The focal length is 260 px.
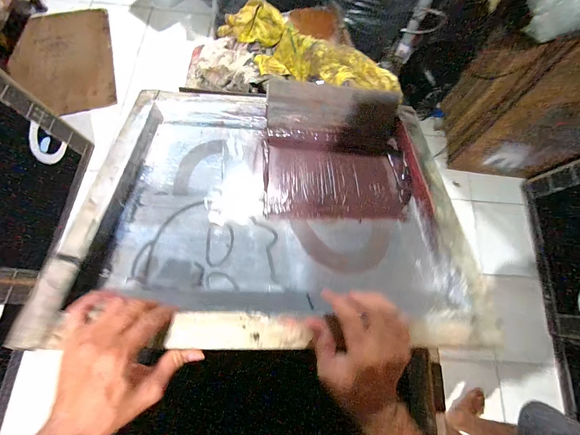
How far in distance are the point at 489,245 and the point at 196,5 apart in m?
2.305

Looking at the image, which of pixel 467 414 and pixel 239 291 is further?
pixel 467 414

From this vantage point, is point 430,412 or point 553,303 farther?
point 553,303

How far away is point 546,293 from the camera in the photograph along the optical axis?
1297 mm

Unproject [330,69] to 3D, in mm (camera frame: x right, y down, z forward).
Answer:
(100, -362, 631)

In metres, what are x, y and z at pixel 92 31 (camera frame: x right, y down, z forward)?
(-1.207, -1.138, 1.579)

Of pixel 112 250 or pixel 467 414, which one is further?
pixel 467 414

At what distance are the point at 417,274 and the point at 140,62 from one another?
1.954m

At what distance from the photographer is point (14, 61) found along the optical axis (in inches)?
57.45

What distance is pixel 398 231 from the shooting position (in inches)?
17.33

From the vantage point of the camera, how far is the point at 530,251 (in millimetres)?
1363

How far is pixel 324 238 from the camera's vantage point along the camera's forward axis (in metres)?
0.418

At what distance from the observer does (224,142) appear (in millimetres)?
521

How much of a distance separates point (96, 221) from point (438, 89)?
1551 mm

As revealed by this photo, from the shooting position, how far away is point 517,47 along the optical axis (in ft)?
3.467

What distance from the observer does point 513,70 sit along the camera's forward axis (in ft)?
3.525

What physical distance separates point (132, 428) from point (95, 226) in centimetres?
36.5

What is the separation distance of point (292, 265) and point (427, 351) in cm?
34.3

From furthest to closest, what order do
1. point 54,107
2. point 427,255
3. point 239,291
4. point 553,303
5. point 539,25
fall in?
point 54,107
point 553,303
point 539,25
point 427,255
point 239,291

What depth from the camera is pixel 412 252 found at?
1.377 feet

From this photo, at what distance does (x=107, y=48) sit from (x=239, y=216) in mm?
1905

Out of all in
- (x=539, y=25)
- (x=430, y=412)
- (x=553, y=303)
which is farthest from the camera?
(x=553, y=303)

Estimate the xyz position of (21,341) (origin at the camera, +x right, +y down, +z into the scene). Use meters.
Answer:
(-0.299, 0.137, 0.287)
